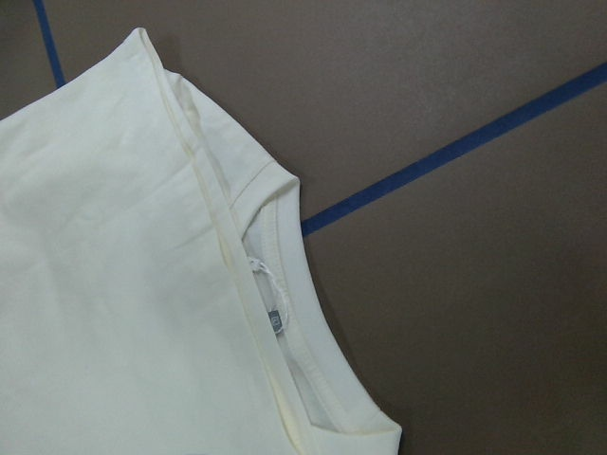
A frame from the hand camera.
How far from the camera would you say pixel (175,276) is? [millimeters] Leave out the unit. 316
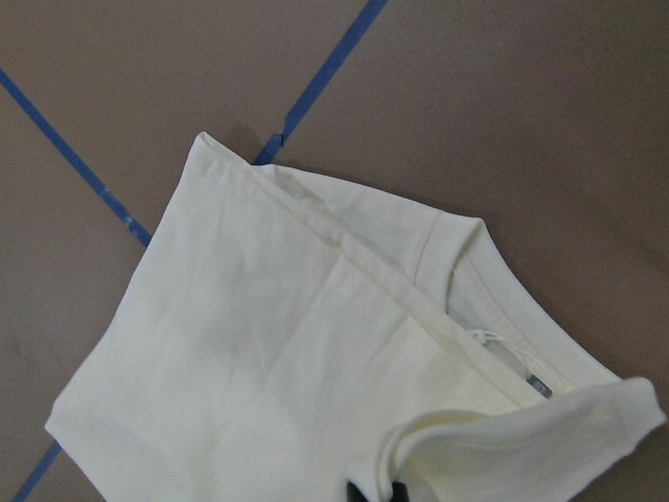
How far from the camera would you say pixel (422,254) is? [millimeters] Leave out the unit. 280
